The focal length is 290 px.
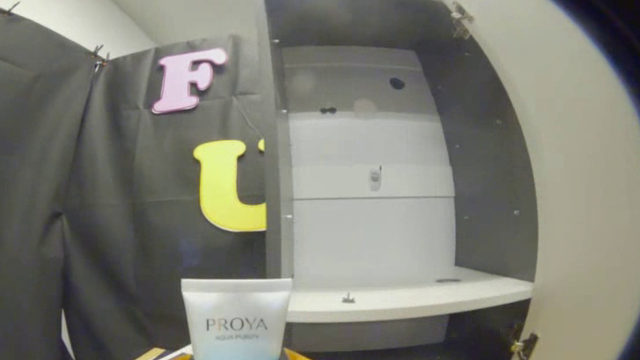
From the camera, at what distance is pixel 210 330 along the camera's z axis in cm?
10.5

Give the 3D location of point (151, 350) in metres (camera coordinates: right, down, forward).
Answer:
(-0.558, 0.687, 0.684)

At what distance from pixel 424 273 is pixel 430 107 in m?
0.46

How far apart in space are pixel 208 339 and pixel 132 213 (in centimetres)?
91.5

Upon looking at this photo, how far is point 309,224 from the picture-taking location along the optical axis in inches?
23.48

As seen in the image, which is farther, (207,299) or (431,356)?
(431,356)

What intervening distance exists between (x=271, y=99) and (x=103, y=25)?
2338 millimetres

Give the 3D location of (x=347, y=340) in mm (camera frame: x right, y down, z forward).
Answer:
(87, 395, 537)

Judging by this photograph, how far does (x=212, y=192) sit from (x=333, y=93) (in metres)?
0.50

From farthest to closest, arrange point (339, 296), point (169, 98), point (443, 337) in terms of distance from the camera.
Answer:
point (169, 98)
point (443, 337)
point (339, 296)

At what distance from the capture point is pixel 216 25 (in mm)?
2287

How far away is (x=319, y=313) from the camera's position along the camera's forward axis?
27.7 cm

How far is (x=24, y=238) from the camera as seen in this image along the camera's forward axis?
511 millimetres

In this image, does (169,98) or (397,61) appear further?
(169,98)

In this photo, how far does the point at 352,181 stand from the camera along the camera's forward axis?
62.7 cm

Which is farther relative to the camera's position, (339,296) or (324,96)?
(324,96)

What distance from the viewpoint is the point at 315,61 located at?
2.374 ft

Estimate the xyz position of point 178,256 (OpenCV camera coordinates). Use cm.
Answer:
(-44.7, 27.6, 78.1)

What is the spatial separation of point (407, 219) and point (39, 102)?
4.358 ft

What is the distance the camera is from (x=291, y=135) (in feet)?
2.15

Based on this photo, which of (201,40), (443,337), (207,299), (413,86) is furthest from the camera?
(201,40)

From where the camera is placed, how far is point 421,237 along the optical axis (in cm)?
60.3

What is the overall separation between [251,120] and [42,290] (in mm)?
1030
